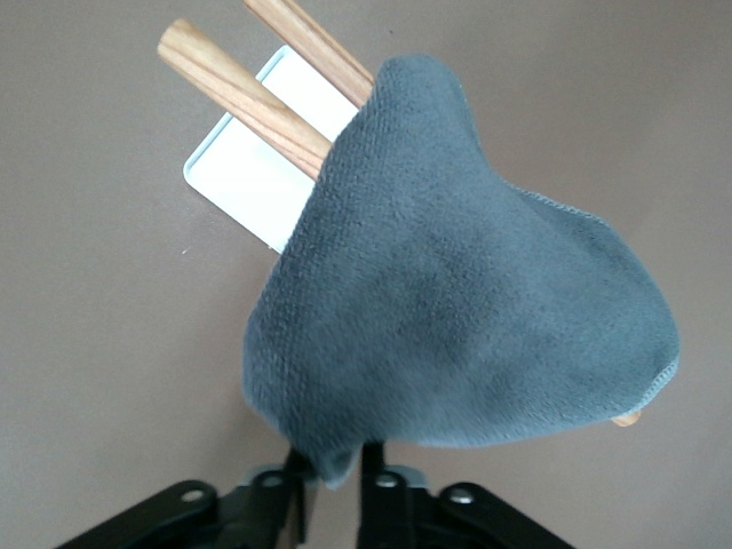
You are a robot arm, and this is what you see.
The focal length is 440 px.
Is it an upward or downward move in the gripper's image to point at the towel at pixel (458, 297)? Use a full sentence.
Pointing the TCP at the towel means moving it in the image up.
To get my fingers lined up with the rods, which way and how far do I move sideways, in cm? Use a full sentence.
With respect to the gripper tips, the lateral displacement of the rods is 3 centimetres left.
Looking through the wrist camera, do I go up or down to face the rods head-on? Use a full sentence.
Judging by the wrist camera, the tool tip reaches alignment with the rods by moving up.
